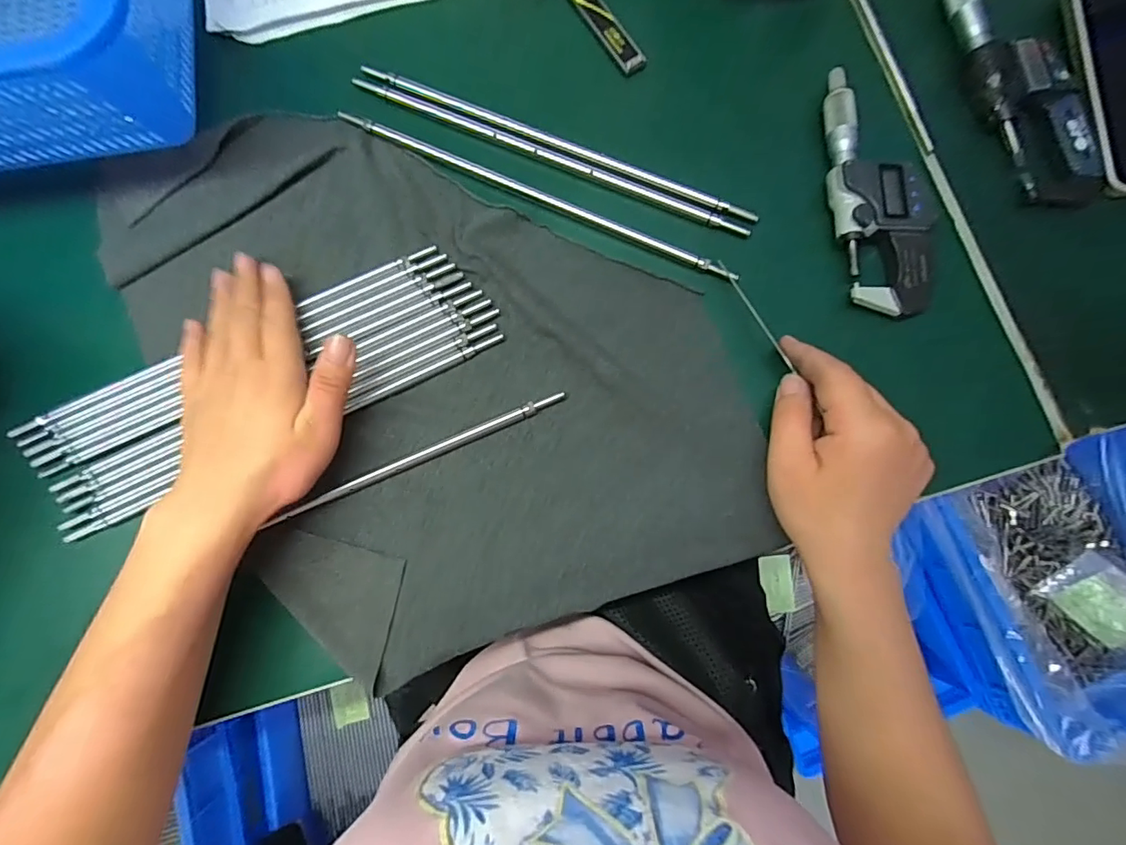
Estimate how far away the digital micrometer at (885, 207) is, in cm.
31.4
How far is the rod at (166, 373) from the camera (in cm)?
32.3
